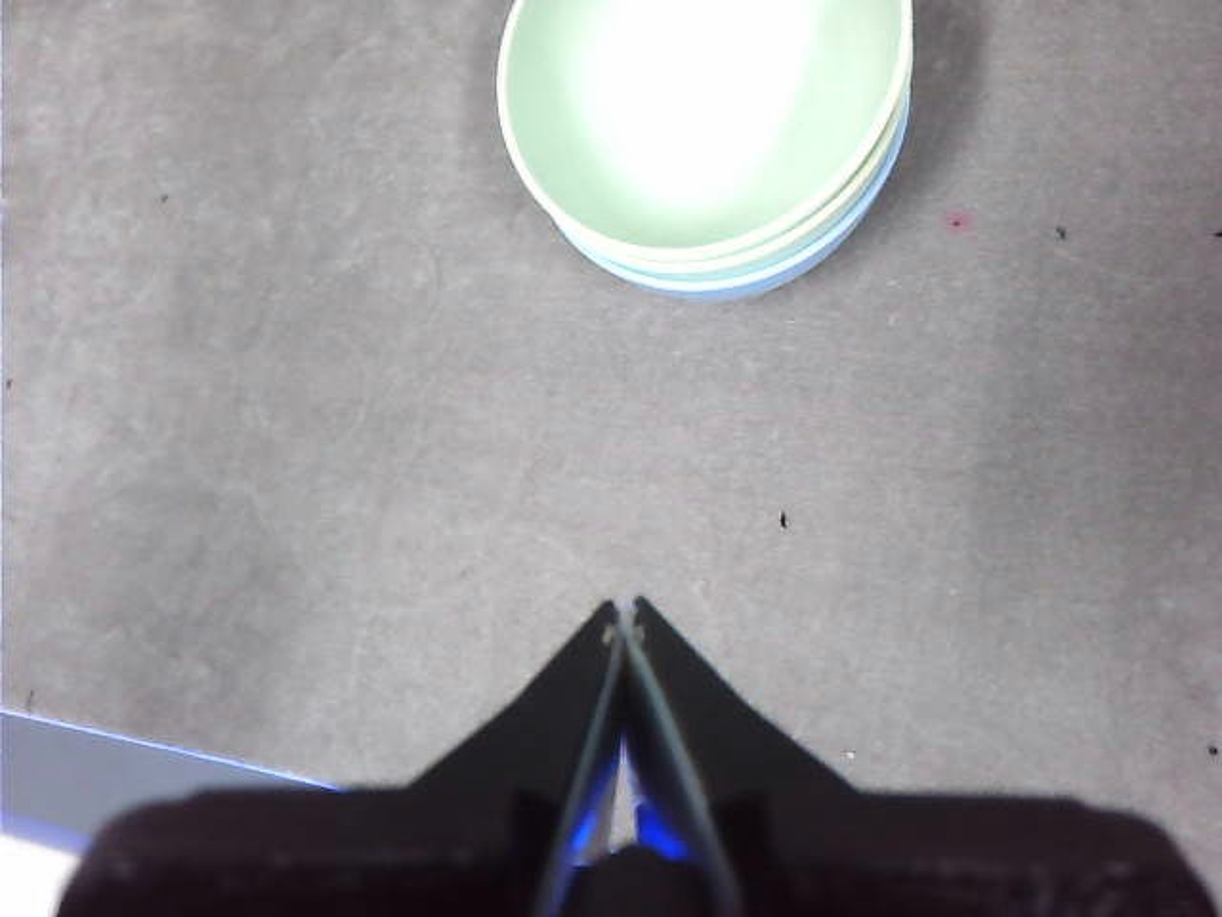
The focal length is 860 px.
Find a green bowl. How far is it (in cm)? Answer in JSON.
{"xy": [676, 128], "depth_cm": 37.2}
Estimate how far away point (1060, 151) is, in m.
0.330
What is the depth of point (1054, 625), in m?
0.299
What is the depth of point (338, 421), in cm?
38.6
